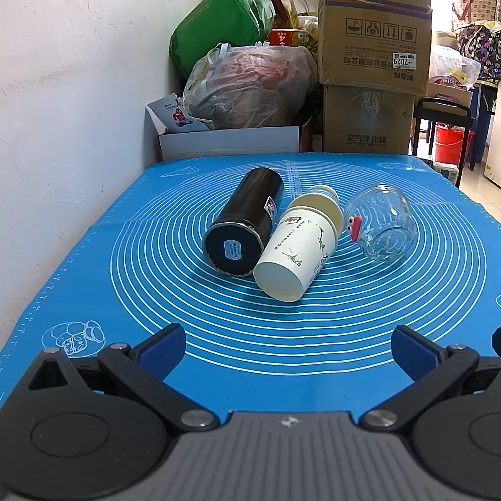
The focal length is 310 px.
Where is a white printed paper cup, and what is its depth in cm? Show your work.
Pixel: (304, 239)
Opposite edges: (274, 298), (319, 211)
Apparent size = √((319 - 274)² + (298 - 211)²) = 98 px
Physical size ≈ 9.8 cm
Depth = focal length × physical size / apparent size = 310 × 9.8 / 98 = 31.0 cm
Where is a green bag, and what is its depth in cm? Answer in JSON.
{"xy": [237, 18], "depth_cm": 67.9}
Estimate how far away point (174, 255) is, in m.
0.37
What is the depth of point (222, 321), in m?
0.28
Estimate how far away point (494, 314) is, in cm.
27.3
